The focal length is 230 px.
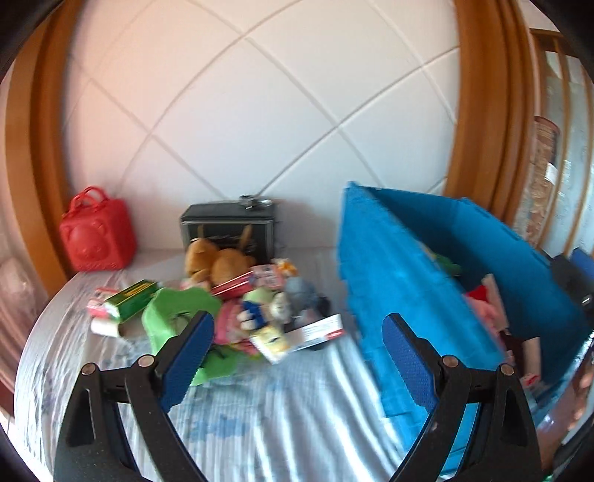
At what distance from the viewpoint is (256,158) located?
0.645 meters

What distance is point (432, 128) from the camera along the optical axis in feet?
2.047

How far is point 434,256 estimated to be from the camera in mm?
545

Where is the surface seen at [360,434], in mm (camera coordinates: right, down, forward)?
(113, 322, 292)

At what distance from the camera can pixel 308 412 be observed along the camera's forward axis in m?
0.337

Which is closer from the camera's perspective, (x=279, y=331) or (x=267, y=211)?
(x=279, y=331)

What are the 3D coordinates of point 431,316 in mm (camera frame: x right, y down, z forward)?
(140, 68, 200)

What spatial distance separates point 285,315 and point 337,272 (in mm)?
286

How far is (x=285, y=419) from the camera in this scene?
324 millimetres

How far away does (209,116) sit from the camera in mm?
554

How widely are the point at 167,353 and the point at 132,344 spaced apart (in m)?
0.510

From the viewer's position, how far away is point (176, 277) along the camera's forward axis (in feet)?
2.071

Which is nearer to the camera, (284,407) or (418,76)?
(284,407)

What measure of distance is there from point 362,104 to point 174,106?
0.576 metres

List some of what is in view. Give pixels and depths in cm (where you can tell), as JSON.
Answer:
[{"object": "blue crate", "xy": [438, 297], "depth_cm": 20.0}, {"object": "black case", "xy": [228, 226], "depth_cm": 60.9}, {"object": "green box", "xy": [129, 299], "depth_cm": 43.3}, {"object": "red bag", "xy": [97, 237]}, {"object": "cloth-covered counter", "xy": [267, 408], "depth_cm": 34.1}]

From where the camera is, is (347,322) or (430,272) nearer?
(430,272)

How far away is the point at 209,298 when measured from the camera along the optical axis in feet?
1.553

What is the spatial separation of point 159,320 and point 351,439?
410mm
